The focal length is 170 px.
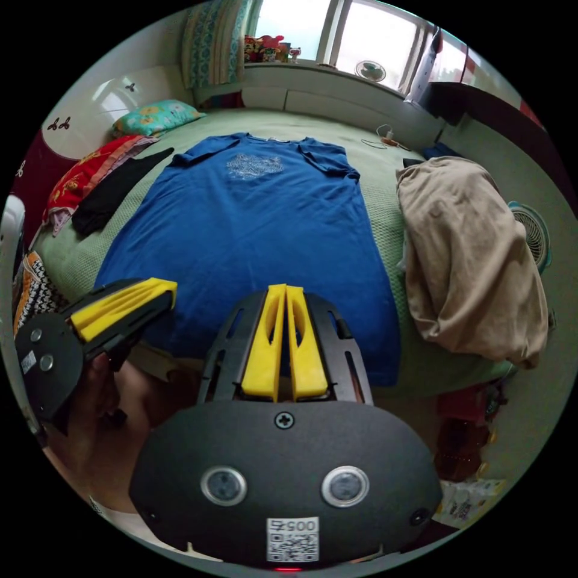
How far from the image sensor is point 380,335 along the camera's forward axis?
205 millimetres

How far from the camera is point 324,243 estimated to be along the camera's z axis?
263 mm

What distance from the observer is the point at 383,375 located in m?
0.20

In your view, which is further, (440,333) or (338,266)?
(338,266)

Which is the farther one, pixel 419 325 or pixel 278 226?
pixel 278 226

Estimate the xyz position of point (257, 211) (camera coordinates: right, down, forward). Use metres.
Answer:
(-0.063, -0.150, 0.289)

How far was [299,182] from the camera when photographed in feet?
1.12

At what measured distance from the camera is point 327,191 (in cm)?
33.0

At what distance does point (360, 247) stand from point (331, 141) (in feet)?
2.13

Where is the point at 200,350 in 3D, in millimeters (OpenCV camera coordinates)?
(-133, 85, 214)

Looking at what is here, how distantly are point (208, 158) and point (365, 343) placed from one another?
597mm

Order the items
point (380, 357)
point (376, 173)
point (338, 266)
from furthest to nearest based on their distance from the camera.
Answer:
1. point (376, 173)
2. point (338, 266)
3. point (380, 357)

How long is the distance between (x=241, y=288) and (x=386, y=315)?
0.667 feet

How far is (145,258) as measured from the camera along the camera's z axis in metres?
0.23

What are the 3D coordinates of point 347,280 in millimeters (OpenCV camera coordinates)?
(79, -16, 234)

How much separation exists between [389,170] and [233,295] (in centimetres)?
67.5

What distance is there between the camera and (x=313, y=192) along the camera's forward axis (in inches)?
12.81

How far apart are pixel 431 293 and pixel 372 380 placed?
0.13m

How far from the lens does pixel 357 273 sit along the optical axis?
240 mm

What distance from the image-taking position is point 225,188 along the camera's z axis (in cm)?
31.4

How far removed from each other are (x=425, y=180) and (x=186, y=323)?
424 mm

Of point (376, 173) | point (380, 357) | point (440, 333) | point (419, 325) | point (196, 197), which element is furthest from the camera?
point (376, 173)

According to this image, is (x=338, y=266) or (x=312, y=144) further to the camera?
(x=312, y=144)
